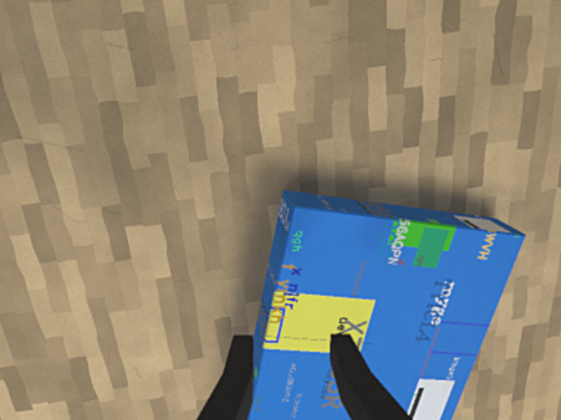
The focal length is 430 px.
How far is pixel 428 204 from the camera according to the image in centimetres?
22.2

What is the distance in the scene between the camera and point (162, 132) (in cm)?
18.6

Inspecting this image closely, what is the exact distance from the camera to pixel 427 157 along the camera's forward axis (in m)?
0.213

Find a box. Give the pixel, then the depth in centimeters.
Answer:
[391, 307], 21.0 centimeters

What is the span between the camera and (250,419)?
21.8 centimetres

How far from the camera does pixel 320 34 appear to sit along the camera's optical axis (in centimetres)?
18.4

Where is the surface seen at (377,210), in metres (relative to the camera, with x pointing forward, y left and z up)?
(0.201, -0.044, 0.000)

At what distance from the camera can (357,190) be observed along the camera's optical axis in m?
0.212

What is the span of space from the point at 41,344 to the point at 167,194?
10.1 cm

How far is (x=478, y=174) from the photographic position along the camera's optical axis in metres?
0.221

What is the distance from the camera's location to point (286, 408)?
220 millimetres

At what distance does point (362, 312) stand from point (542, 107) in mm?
131

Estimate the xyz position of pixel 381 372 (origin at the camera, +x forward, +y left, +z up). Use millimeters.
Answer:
(223, -51, -82)

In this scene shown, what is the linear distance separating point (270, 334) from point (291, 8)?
5.66 inches
